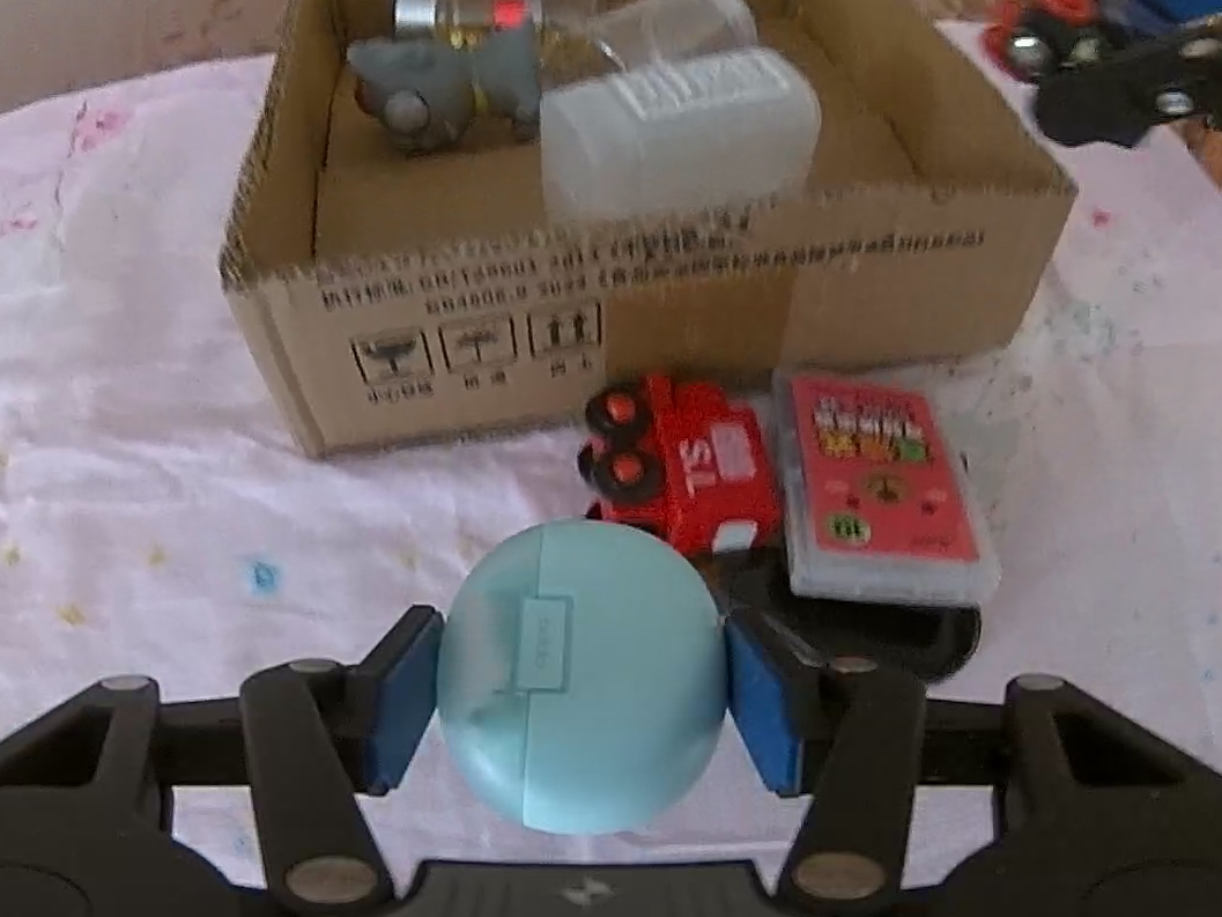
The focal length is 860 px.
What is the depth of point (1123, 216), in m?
0.344
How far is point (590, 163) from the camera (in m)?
0.234
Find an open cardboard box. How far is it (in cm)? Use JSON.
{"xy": [642, 293], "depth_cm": 22.9}
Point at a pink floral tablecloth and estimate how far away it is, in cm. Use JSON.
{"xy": [17, 363], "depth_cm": 28.0}
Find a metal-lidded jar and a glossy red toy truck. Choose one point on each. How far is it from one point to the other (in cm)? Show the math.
Metal-lidded jar: at (468, 10), depth: about 34.4 cm
Glossy red toy truck: at (678, 459), depth: about 23.0 cm
Offset across the image: about 20.4 cm
Depth offset = 34.4 - 23.0 = 11.4 cm
Distance = sqrt(offset across the image^2 + depth offset^2) = sqrt(20.4^2 + 11.4^2) = 23.4 cm
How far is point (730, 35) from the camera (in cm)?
33.1
